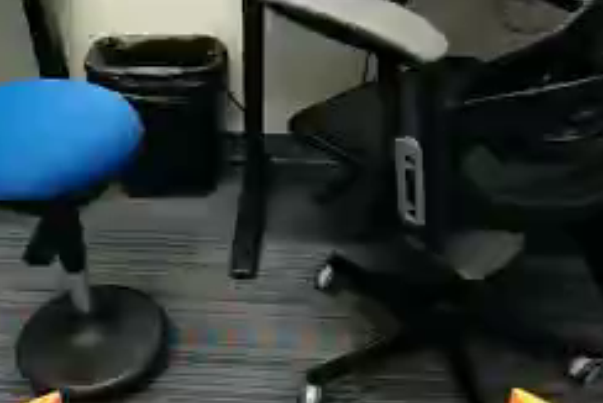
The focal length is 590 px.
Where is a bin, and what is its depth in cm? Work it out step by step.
Position in the image: (159, 114)
Edge pixels: (155, 35), (155, 196)
Apparent span = 196 - 35 = 161 px
True span ≈ 46.4 cm
Depth = focal length * true span / apparent span = 590 * 46.4 / 161 = 170.0 cm
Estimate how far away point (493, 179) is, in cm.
82.0
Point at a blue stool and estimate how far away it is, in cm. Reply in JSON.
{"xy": [40, 142], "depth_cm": 87.0}
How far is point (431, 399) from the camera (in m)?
1.25
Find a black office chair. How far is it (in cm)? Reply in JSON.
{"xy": [520, 127], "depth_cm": 72.4}
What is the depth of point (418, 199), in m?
0.81
